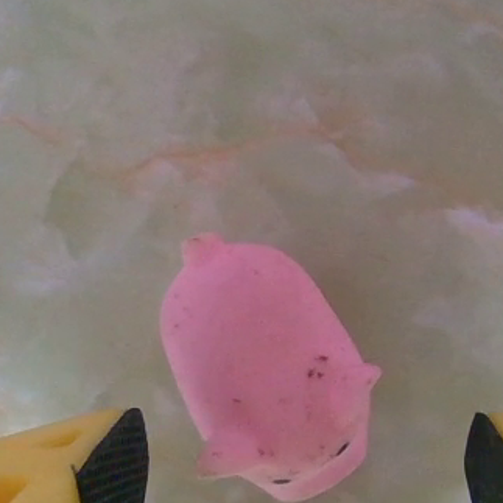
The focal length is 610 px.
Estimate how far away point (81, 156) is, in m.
0.129
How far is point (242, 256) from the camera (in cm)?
10.5
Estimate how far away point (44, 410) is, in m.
0.121
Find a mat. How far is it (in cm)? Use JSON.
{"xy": [458, 73], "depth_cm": 13.4}
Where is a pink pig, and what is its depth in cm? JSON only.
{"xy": [267, 371], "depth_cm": 10.0}
